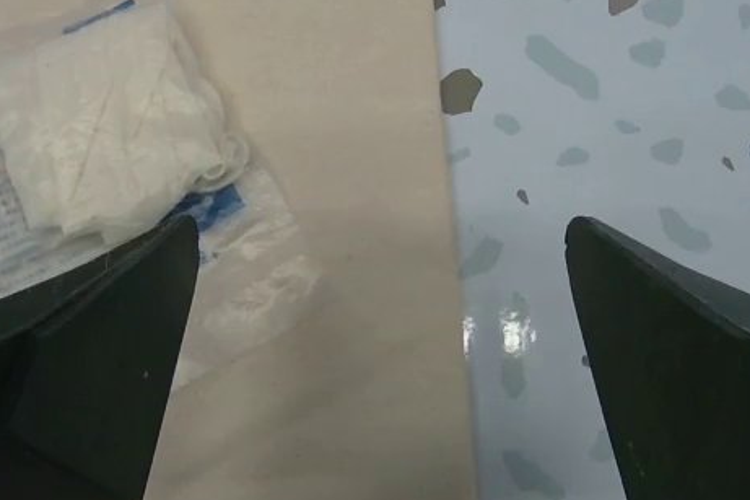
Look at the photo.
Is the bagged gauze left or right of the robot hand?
left

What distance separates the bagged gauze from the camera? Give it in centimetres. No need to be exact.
19 cm

